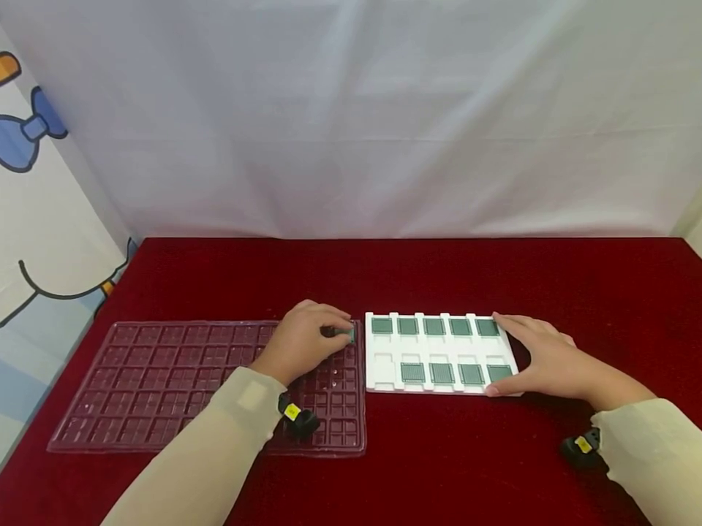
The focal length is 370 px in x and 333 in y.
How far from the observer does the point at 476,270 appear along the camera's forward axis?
25.20 inches

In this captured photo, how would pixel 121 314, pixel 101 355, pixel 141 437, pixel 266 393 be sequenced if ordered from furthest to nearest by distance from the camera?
1. pixel 121 314
2. pixel 101 355
3. pixel 141 437
4. pixel 266 393

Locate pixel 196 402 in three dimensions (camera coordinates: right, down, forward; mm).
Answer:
(-204, 204, 482)

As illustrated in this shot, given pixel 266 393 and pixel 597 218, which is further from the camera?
pixel 597 218

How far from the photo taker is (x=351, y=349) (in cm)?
53.5

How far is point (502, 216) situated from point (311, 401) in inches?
17.98

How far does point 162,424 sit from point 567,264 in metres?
0.672

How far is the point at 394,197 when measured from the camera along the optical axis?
621mm

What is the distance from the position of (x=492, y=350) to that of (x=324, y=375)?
0.775ft

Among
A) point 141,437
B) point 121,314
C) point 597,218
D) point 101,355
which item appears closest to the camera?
point 141,437

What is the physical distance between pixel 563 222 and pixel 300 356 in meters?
0.526

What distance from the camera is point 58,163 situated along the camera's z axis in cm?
52.5

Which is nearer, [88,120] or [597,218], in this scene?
[88,120]

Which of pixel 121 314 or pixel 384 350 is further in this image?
pixel 121 314

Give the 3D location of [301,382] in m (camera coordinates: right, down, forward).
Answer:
(-0.068, 0.181, 0.502)

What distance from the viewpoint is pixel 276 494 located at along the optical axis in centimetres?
41.5

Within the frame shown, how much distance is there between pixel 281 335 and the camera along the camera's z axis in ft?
1.513

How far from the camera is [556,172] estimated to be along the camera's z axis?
23.27 inches

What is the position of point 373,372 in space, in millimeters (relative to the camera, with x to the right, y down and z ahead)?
(30, 163, 504)

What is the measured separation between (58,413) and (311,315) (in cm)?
36.5

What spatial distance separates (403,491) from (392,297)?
283 mm

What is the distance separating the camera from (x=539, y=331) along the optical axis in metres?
0.503

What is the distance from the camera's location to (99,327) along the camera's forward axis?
57.1 cm
